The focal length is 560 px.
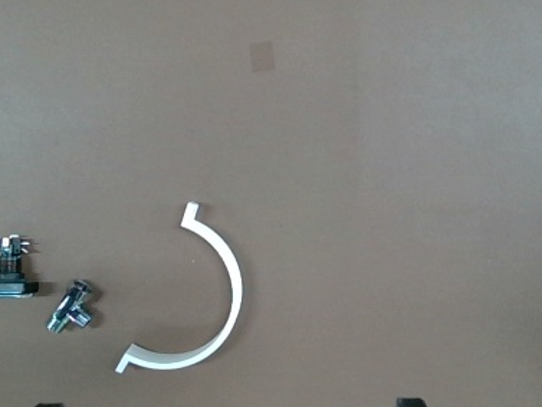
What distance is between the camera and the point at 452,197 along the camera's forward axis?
1.883ft

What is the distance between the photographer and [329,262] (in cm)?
58.4

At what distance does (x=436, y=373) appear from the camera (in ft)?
1.922

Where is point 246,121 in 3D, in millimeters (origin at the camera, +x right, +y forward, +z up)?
(-25, 578, 85)

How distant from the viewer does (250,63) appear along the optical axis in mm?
574

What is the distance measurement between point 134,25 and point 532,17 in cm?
40.6

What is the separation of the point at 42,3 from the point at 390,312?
48.7 cm

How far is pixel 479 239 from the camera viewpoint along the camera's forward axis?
57.5 centimetres

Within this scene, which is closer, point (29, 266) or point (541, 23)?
point (541, 23)

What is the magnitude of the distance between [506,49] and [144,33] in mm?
371

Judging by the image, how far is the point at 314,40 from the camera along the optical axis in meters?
0.569

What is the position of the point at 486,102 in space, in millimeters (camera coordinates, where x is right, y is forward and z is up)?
(219, 566, 102)

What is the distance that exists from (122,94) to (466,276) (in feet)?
1.330

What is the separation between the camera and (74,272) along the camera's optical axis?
0.596m

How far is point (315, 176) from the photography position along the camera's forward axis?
0.579m

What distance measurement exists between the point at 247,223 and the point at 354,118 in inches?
6.08

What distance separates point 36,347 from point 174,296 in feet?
0.536

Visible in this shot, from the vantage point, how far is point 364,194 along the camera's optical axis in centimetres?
57.8

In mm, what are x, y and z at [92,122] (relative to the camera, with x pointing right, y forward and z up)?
(-188, 585, 85)
